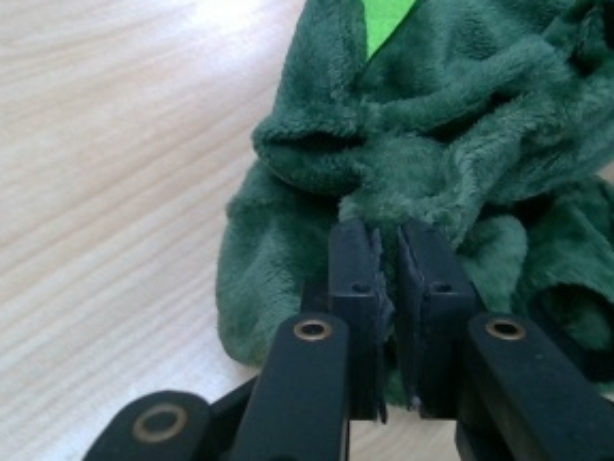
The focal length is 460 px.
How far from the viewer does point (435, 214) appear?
0.328ft

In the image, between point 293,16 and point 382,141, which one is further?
point 293,16

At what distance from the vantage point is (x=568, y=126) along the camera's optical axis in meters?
0.131

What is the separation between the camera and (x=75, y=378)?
0.544 ft

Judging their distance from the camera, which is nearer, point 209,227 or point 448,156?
point 448,156

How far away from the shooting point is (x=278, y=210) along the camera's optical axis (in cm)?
13.9

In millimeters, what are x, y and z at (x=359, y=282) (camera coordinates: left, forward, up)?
(-9, 78, -9)

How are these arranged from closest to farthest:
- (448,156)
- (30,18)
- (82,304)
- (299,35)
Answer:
(448,156) < (299,35) < (82,304) < (30,18)

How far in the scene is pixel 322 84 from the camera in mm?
128

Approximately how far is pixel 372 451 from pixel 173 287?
0.313ft

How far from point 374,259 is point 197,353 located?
0.356 feet

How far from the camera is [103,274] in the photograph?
184 millimetres

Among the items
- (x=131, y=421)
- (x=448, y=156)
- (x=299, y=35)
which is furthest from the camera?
(x=299, y=35)

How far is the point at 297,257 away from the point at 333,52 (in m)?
0.057

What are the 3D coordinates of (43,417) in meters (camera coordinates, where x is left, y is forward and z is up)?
(0.088, 0.160, -0.063)

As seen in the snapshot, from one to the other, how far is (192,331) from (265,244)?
0.210ft

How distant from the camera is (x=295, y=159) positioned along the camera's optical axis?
0.428 ft

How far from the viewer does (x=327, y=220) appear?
0.138m

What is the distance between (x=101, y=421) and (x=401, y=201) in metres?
0.129

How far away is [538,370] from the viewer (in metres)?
0.060

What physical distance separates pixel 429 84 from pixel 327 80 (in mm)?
31

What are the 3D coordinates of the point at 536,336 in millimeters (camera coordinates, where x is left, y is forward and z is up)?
(-34, 66, -16)

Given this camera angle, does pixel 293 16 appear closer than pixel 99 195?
No
